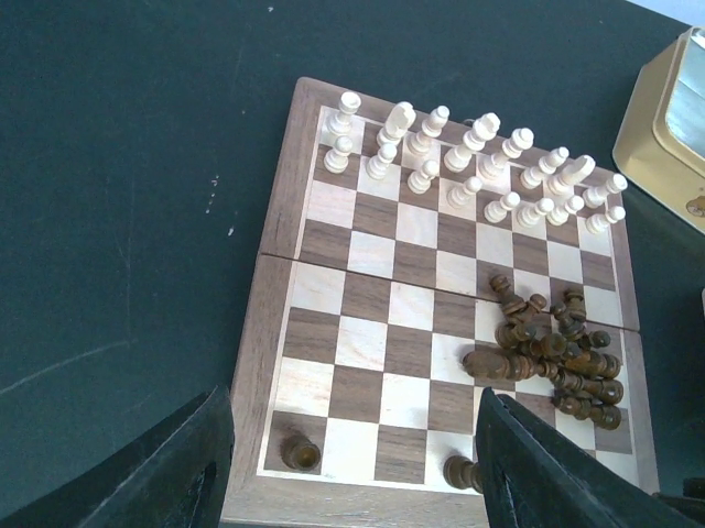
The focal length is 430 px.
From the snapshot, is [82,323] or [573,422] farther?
[573,422]

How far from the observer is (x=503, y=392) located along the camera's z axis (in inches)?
10.94

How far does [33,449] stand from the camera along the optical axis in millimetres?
219

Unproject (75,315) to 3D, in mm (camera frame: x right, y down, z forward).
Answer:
(-159, 27, 243)

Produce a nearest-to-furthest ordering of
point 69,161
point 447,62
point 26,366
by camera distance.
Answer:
point 26,366, point 69,161, point 447,62

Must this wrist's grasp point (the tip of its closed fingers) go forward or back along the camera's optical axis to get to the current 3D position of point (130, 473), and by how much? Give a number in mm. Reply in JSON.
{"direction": "back", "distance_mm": 38}

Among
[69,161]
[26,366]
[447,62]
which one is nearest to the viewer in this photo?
[26,366]

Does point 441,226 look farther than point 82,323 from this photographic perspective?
Yes

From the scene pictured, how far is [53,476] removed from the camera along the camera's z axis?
217 mm

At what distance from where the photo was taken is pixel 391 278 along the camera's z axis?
0.280 metres

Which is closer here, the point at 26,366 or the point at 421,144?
the point at 26,366

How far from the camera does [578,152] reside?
407 mm

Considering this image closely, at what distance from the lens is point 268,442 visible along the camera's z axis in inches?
9.02

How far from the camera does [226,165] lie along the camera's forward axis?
30.0 centimetres

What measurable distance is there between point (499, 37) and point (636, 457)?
1.273 ft

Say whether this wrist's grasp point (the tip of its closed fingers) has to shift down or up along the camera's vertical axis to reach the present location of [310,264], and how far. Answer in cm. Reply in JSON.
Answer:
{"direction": "up", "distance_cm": 3.5}

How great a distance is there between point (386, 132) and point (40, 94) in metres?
0.230

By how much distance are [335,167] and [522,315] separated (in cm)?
15.8

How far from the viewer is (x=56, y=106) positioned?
27.9 centimetres

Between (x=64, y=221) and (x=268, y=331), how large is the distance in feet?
0.465

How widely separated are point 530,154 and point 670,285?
0.595 feet

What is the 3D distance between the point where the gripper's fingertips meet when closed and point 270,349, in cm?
15.7

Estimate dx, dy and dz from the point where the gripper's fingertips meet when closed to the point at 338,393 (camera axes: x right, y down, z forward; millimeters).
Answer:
(-10, 39, 152)

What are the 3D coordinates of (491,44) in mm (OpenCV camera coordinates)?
(135, -220, 422)

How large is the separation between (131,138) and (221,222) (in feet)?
0.275

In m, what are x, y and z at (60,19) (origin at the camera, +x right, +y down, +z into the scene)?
(-0.207, -0.174, 0.300)

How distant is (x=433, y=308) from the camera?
282 millimetres
